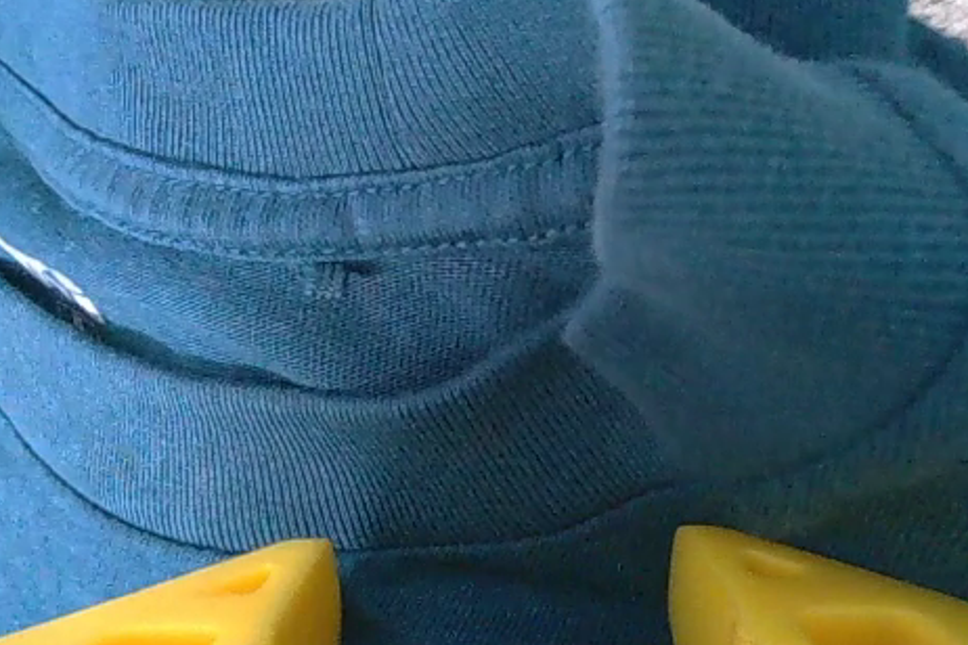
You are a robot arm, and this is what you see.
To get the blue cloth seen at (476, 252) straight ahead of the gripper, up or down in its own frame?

Up.

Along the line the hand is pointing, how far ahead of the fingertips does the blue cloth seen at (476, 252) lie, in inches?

Around 0.3 in.

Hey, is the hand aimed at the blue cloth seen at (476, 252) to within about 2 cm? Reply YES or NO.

NO.

